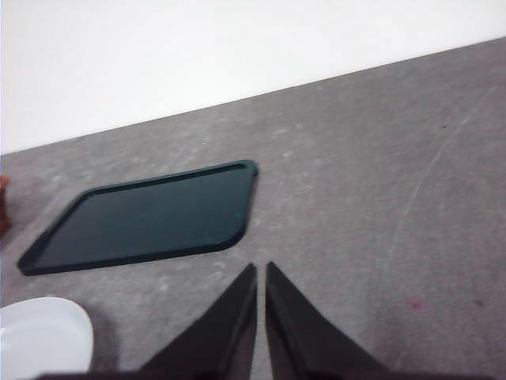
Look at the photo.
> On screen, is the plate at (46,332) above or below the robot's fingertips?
below
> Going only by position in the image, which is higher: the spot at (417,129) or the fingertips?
the spot at (417,129)
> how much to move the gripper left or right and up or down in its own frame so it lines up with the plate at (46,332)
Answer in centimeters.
left by 18.0; down by 14.9
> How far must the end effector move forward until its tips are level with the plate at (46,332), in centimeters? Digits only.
13.2
